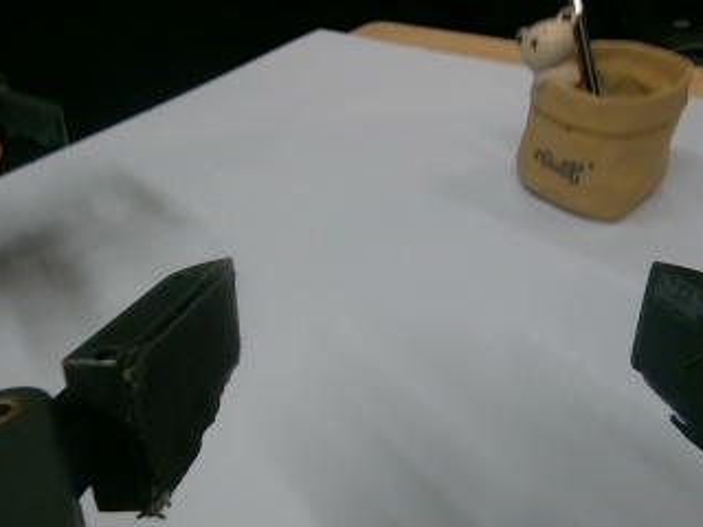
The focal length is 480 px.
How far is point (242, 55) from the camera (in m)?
1.14
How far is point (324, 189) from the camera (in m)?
0.35
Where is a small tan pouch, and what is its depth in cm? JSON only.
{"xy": [594, 148], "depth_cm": 24.9}
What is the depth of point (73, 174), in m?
0.45
